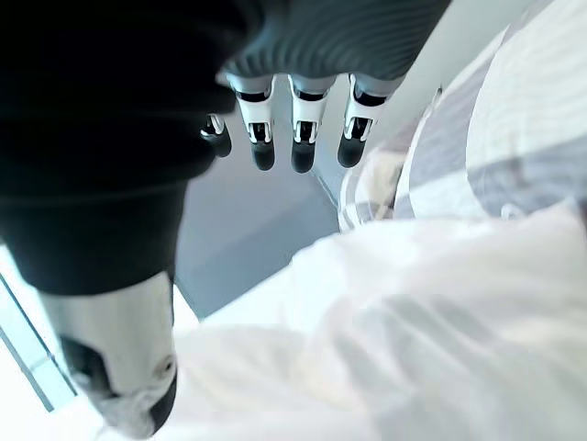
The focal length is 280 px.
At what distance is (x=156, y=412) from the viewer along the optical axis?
8.6 cm

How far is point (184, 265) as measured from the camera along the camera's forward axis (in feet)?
4.40

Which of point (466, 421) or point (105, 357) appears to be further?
point (466, 421)

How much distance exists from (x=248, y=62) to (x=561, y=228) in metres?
0.20

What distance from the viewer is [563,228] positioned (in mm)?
162

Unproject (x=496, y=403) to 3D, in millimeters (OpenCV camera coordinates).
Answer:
(99, 81, 129)

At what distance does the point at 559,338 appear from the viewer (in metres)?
0.13

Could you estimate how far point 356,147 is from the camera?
17.4 centimetres

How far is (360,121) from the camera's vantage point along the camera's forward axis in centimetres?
15.3

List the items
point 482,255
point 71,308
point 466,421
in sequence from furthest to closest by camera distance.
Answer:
1. point 482,255
2. point 466,421
3. point 71,308

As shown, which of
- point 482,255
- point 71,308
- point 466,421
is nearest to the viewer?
point 71,308

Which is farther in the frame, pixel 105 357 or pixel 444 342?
pixel 444 342

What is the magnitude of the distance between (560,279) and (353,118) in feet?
0.47

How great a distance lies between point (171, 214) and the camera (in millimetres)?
64

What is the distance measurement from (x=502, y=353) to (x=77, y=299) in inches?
7.19

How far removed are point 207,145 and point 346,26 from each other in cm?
4.4

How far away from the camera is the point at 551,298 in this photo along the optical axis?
5.76 inches

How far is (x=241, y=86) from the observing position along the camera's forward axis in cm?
12.3

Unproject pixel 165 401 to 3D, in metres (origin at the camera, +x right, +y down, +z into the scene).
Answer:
(-0.038, 0.054, 0.087)

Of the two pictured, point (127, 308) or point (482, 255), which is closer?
point (127, 308)

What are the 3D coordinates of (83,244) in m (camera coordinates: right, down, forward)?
(-0.040, 0.003, 0.055)

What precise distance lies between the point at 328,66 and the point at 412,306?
159 mm
